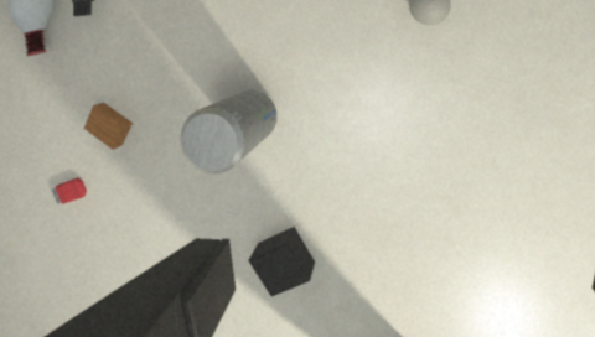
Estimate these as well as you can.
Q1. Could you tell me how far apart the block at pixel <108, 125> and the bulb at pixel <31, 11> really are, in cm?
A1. 16cm.

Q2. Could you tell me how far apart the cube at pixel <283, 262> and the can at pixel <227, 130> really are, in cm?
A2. 17cm.

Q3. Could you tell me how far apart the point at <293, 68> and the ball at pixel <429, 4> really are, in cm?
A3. 15cm.

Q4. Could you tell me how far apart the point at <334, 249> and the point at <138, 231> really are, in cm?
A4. 24cm.

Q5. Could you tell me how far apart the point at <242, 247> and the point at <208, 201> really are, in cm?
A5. 6cm.

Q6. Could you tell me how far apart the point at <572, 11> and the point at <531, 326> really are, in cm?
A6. 37cm.

